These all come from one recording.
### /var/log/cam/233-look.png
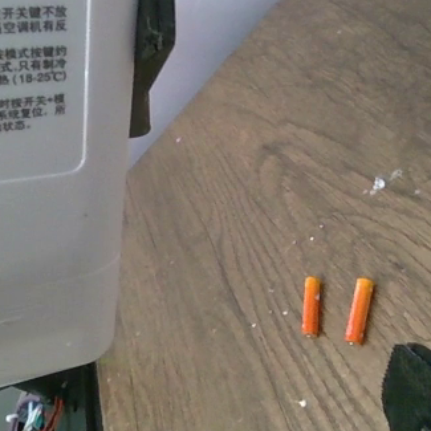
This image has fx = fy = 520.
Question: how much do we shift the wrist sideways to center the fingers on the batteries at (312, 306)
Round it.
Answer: right by 0.12 meters

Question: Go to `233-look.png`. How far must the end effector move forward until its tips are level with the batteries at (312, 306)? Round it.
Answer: 0.22 meters

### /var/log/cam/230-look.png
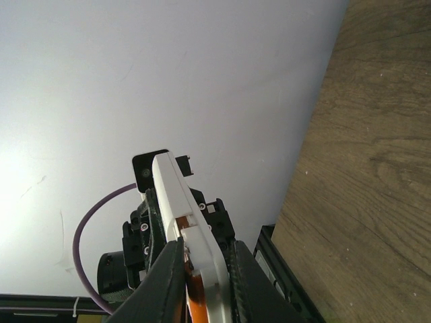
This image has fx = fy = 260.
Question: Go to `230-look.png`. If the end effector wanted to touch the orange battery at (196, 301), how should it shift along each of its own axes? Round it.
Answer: left by 0.01 meters, down by 0.01 meters and back by 0.01 meters

